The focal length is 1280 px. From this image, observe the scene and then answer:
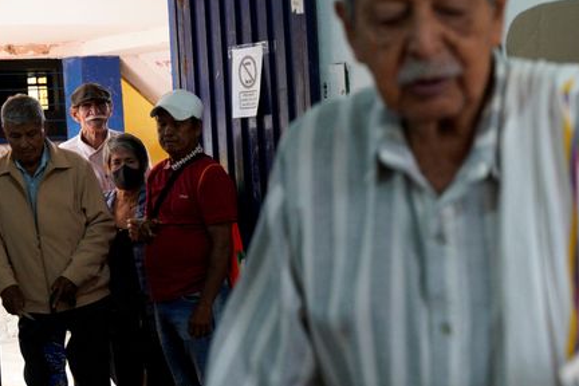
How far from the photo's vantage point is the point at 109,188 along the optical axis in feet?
22.0

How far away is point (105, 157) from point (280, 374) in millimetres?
5460

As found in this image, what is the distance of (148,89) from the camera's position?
14.0 m

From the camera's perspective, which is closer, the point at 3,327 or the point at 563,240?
the point at 563,240

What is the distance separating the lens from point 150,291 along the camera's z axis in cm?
599

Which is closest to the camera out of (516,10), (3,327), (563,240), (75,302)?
(563,240)

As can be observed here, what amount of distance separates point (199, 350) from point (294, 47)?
1509 millimetres

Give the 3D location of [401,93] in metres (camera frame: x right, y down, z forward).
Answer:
(0.12, -0.11, 1.38)

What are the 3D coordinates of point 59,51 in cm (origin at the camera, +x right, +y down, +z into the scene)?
(-251, -155, 1423)

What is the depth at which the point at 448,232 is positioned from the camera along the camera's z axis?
52.4 inches

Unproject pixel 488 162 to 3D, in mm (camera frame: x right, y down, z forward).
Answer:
(208, -32, 1331)

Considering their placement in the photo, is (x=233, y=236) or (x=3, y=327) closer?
(x=233, y=236)

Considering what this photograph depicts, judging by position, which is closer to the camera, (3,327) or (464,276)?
(464,276)

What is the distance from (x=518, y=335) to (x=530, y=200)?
0.14 meters

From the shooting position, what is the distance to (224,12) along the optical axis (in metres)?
6.64

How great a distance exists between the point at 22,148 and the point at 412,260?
4.90m

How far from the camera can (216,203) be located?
589 centimetres

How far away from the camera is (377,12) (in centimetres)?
136

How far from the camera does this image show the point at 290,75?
20.4ft

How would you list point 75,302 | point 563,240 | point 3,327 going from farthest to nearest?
point 3,327
point 75,302
point 563,240

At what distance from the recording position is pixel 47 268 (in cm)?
604

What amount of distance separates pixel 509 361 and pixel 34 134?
498 cm

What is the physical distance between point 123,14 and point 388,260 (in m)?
11.2
